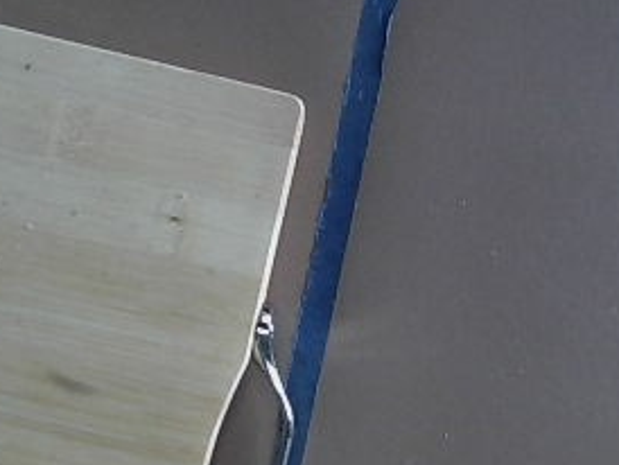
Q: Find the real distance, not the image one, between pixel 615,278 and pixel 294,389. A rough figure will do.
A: 11 cm.
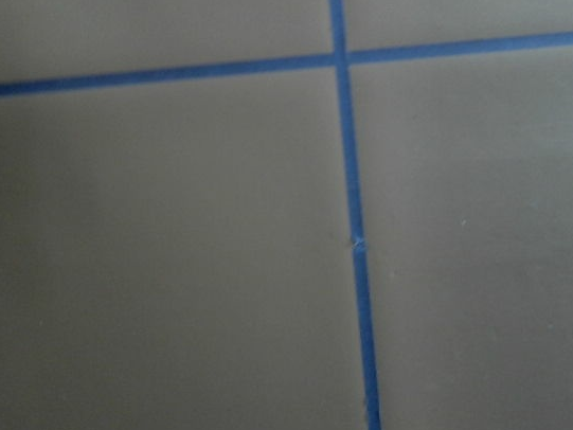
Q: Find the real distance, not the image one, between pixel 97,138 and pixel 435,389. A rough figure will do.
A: 30 cm.
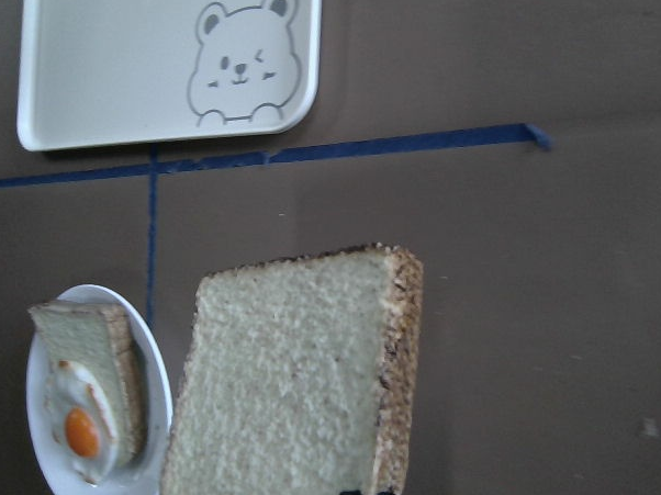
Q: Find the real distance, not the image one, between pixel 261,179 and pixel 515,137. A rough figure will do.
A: 18 cm.
